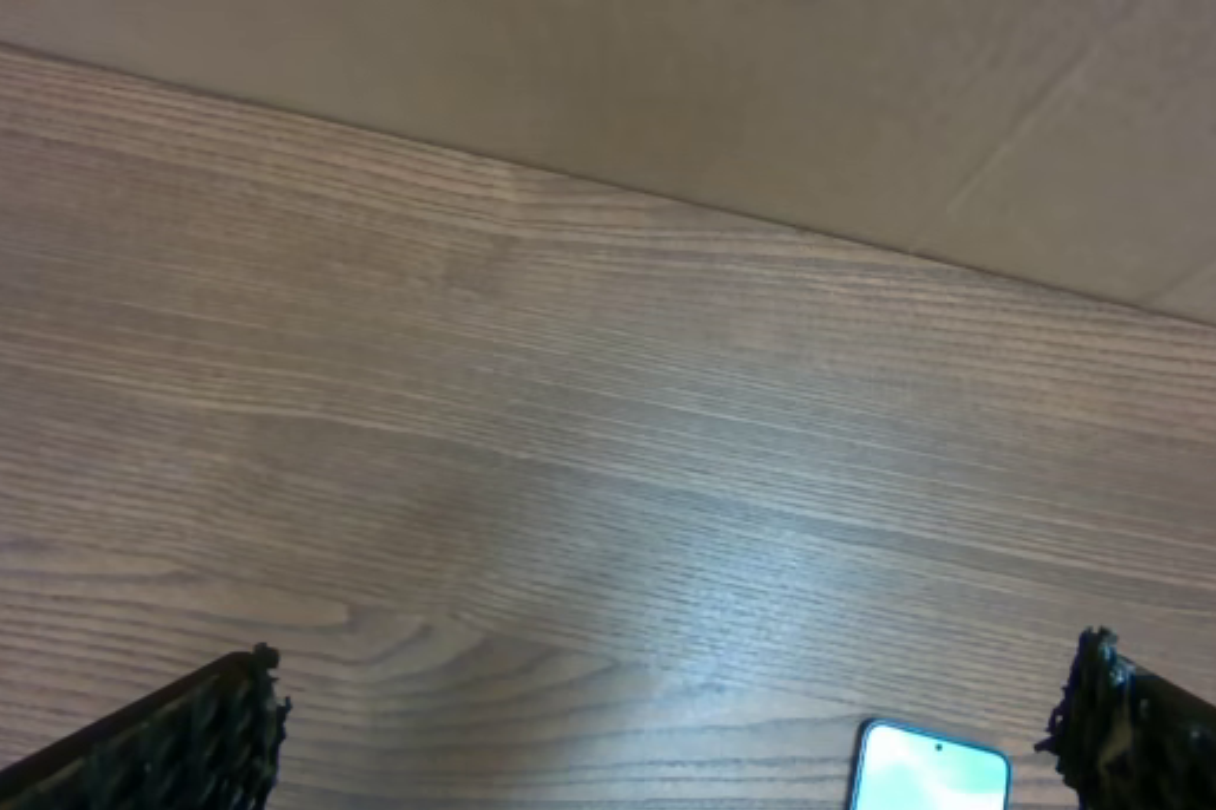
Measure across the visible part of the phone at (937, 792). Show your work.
Real size ≈ 7.9 cm
Edge pixels: (851, 783), (1009, 800)
Apparent size = √((1009 - 851)² + (800 - 783)²) = 159 px
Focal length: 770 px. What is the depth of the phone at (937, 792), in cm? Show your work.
Depth = focal length × real size / apparent size = 770 × 7.9 / 159 = 38.3 cm
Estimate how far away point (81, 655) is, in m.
0.36
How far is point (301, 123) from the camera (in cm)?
43.2
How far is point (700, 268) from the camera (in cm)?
43.3
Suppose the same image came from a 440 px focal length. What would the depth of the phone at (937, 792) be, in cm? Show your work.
Depth = focal length × real size / apparent size = 440 × 7.9 / 159 = 21.9 cm
